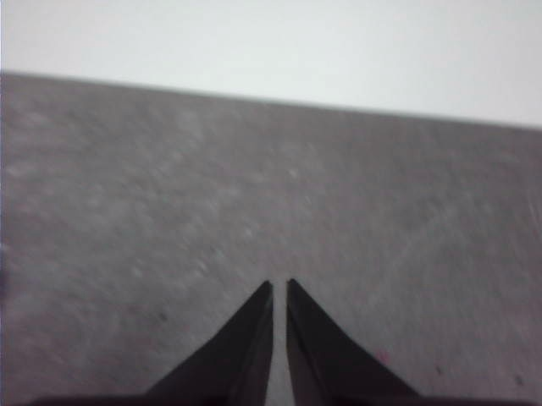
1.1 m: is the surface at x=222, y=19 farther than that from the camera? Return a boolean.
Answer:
False
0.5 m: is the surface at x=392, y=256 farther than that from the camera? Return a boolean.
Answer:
False
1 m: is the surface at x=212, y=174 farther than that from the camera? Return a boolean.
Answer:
False
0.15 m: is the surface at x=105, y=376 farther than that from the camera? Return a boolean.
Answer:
True
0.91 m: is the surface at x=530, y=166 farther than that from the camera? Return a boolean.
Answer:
False
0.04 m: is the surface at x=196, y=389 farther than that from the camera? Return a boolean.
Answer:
True
